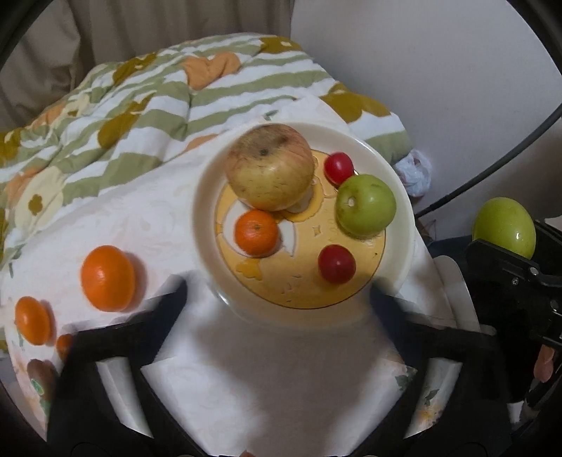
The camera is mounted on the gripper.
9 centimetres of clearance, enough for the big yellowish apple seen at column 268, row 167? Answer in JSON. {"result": true}
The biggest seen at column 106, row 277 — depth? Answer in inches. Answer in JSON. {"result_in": 4.9}
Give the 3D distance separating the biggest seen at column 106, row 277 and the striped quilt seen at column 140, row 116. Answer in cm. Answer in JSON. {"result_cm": 46.4}
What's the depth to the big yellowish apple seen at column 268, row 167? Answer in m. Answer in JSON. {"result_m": 0.146}
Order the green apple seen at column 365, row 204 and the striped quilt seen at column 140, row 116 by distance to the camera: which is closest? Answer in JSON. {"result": "green apple"}
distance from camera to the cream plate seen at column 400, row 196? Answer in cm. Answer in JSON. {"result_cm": 18.7}
